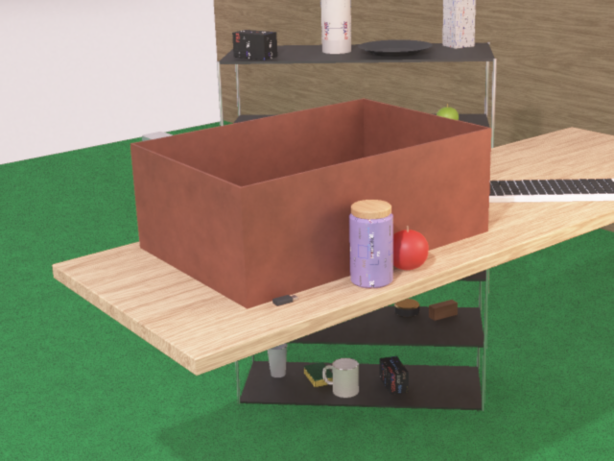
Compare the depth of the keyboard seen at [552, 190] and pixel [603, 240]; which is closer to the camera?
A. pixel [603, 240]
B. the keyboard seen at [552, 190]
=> B. the keyboard seen at [552, 190]
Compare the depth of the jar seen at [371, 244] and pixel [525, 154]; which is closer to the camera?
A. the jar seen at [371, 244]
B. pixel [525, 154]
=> A. the jar seen at [371, 244]
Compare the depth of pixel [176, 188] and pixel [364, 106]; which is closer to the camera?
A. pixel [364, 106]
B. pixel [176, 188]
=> B. pixel [176, 188]
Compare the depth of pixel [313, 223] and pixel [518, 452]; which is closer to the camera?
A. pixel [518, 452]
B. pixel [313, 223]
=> B. pixel [313, 223]
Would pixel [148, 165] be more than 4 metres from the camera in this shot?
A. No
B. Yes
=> A. No
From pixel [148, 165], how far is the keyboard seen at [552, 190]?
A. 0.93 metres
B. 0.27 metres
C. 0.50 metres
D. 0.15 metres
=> A. 0.93 metres
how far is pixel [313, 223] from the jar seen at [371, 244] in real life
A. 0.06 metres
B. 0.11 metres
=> B. 0.11 metres
